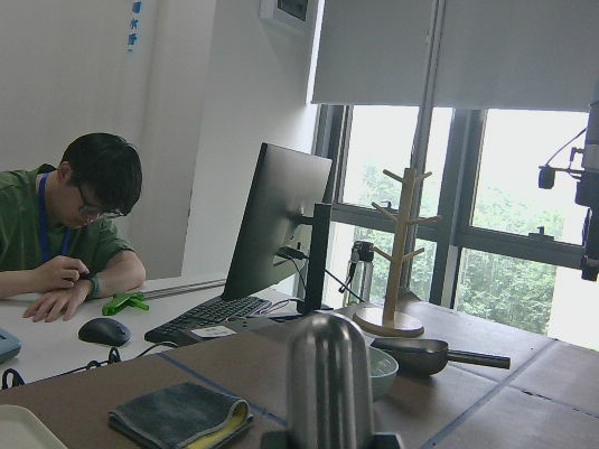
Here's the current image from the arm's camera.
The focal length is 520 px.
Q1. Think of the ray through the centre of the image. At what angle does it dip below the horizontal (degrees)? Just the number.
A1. 6

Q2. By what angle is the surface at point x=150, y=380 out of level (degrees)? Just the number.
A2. 0

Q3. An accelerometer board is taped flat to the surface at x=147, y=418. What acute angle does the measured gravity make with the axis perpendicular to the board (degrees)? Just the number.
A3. 4

